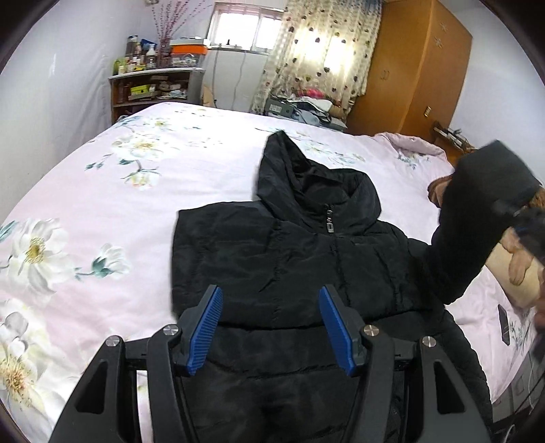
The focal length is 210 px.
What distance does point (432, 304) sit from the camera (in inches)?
10.63

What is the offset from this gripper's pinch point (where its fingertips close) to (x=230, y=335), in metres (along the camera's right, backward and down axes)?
(-0.039, -0.060, 0.068)

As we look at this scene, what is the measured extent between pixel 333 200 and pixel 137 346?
39.5cm

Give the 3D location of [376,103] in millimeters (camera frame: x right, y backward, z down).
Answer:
(893, -1326, -1083)

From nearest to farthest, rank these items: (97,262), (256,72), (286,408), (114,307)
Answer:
(286,408) < (114,307) < (97,262) < (256,72)

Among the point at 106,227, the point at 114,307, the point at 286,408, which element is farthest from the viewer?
the point at 106,227

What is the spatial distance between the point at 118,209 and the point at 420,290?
1.749 ft

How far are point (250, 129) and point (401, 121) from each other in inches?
44.47

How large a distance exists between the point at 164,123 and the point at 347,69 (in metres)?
1.718

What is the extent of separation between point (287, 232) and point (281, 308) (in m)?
0.110

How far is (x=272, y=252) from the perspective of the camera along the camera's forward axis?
260mm

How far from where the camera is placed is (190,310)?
9.0cm

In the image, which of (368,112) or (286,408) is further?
(368,112)

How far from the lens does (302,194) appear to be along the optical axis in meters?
0.382

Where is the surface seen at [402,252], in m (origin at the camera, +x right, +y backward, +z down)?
(0.263, -0.351, 0.037)

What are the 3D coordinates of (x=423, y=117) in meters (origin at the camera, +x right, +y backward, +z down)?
(1.125, -1.036, -0.847)

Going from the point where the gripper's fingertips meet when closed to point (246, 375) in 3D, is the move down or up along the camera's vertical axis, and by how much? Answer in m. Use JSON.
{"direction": "down", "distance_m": 0.098}

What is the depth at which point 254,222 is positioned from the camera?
0.891 ft

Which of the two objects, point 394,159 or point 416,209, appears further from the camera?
point 394,159

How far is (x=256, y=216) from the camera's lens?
280mm

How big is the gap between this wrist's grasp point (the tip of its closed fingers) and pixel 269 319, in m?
0.090

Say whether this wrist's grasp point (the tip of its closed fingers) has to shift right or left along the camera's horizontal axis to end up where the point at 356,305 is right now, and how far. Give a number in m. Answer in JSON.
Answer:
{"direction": "right", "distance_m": 0.111}

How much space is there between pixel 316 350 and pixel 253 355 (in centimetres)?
6.7

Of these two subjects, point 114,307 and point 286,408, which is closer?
point 286,408

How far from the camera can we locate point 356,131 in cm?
163.3

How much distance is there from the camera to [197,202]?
14.27 inches

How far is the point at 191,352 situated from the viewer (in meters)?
0.066
